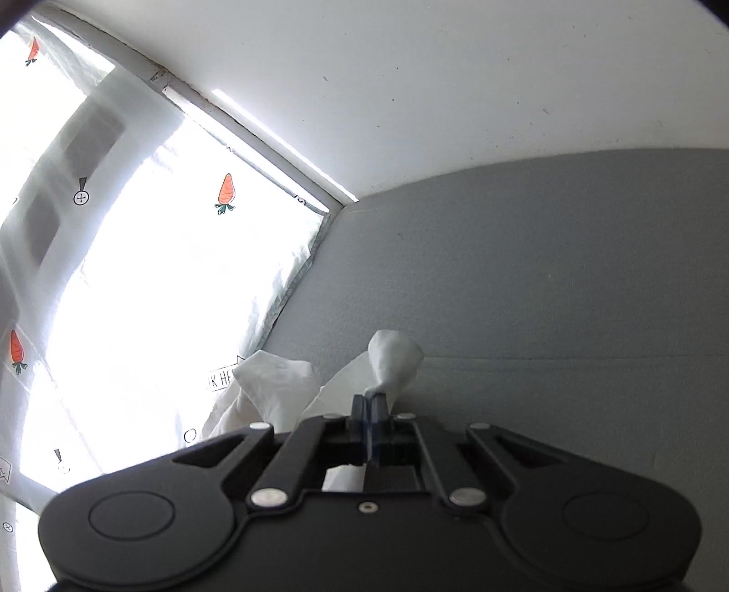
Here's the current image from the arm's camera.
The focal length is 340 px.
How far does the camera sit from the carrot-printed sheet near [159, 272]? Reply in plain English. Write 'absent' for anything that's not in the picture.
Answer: The distance between the lens and the carrot-printed sheet near [159, 272] is 466mm.
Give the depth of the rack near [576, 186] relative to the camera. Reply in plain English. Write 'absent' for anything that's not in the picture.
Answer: absent
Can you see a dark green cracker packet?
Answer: no
